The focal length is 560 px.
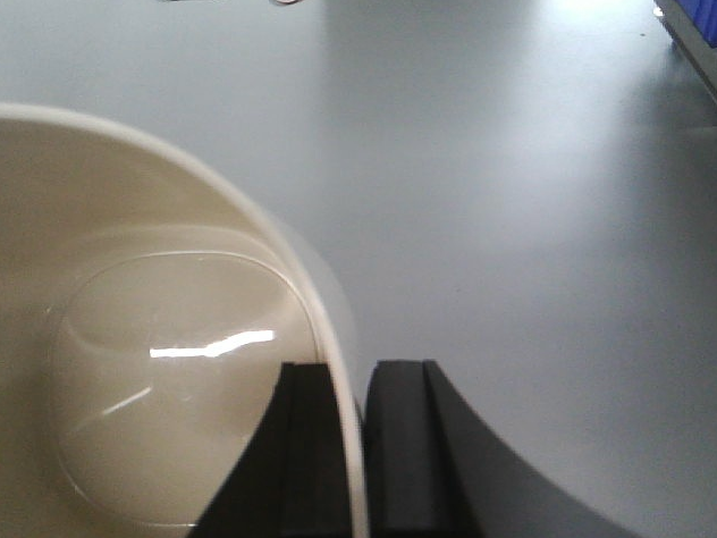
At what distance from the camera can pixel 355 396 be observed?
0.38 m

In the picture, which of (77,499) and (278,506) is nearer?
(278,506)

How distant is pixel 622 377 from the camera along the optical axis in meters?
1.12

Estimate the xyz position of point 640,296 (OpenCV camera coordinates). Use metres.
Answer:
(0.608, 0.059, 1.223)

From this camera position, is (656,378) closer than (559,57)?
Yes

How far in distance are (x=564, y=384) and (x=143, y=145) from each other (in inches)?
44.17

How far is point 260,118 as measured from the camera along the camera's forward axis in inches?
65.68

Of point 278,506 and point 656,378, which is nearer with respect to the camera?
point 278,506

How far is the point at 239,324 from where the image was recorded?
170mm

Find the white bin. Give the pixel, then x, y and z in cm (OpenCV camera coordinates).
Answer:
(144, 371), at (-6.4, 3.1, 17.0)

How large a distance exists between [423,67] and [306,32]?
1.512ft

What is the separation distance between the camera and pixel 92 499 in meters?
0.16

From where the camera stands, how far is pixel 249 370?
16.9 cm

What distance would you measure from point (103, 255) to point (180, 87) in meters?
1.80

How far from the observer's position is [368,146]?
1.56 m

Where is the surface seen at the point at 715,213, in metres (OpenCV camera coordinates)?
(0.844, -0.131, 1.336)

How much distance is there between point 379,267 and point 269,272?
1.15 meters

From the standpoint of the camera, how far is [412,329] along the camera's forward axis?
1215 mm
